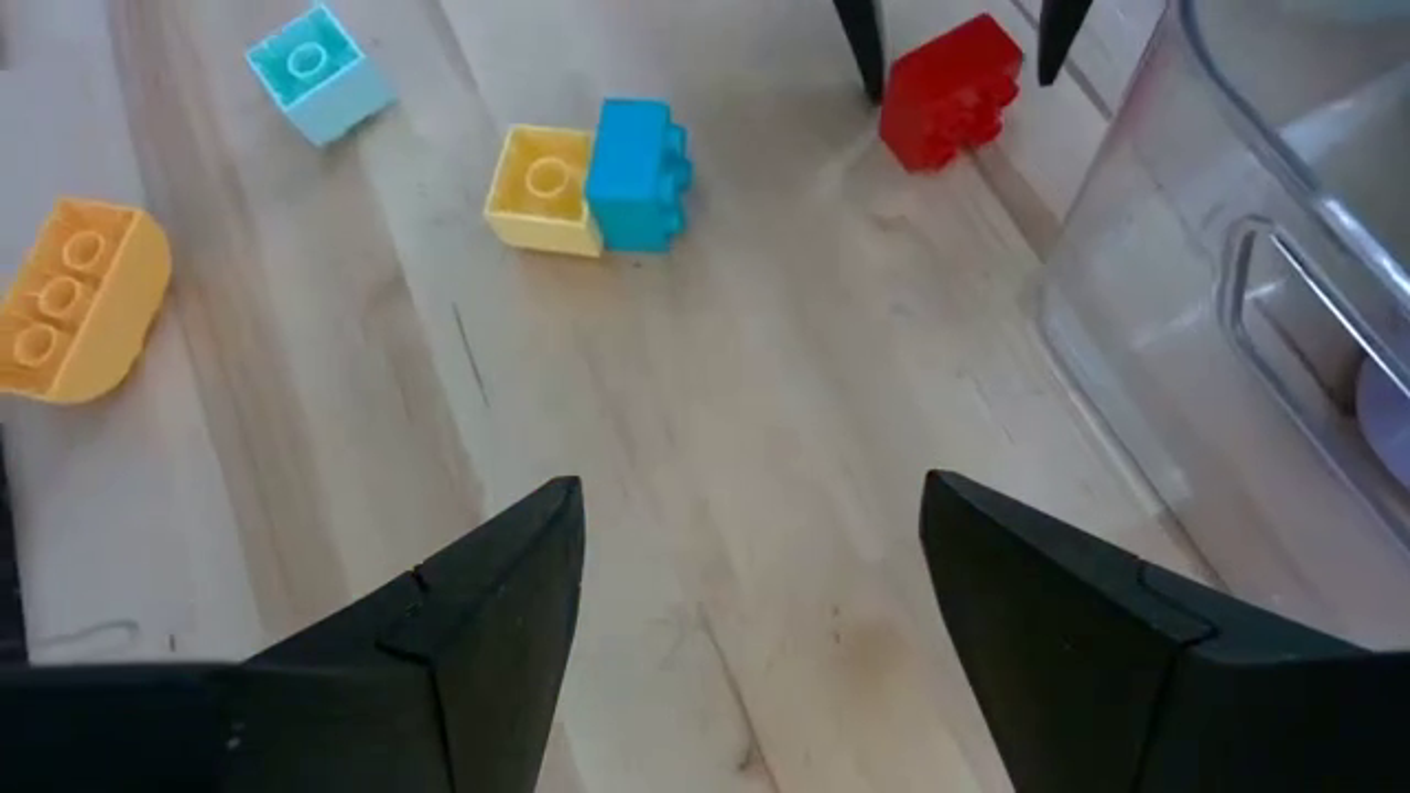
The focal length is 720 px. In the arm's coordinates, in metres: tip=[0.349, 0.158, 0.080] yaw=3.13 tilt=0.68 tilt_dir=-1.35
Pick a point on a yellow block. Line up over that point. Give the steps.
Yellow block: at (536, 205)
Where the gripper would land: (799, 562)
Error right in the image ~ -0.072 m
Error up in the image ~ 0.102 m
Image right, in the arm's axes = (cos(yaw), sin(yaw)) = (cos(3.13), sin(3.13)) = (-1.000, 0.012)
Image up, in the arm's axes = (-sin(yaw), cos(yaw)) = (-0.012, -1.000)
Move = error right * image right + error up * image up = -0.072 * (-1.000, 0.012) + 0.102 * (-0.012, -1.000) = (0.071, -0.103) m
Target = tip + move = (0.349, 0.158) + (0.071, -0.103) = (0.420, 0.055) m
Distance to move = sqrt(0.071**2 + (-0.103)**2) = 0.125 m
Lined up already (within 0.02 m)? 0.125 >= 0.02, so no
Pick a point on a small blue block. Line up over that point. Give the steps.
Small blue block: at (320, 78)
Where the gripper would land: (799, 562)
Error right in the image ~ -0.149 m
Error up in the image ~ 0.154 m
Image right, in the arm's axes = (cos(yaw), sin(yaw)) = (cos(3.13), sin(3.13)) = (-1.000, 0.012)
Image up, in the arm's axes = (-sin(yaw), cos(yaw)) = (-0.012, -1.000)
Move = error right * image right + error up * image up = -0.149 * (-1.000, 0.012) + 0.154 * (-0.012, -1.000) = (0.147, -0.156) m
Target = tip + move = (0.349, 0.158) + (0.147, -0.156) = (0.496, 0.002) m
Distance to move = sqrt(0.147**2 + (-0.156)**2) = 0.214 m
Lined up already (within 0.02 m)? 0.214 >= 0.02, so no
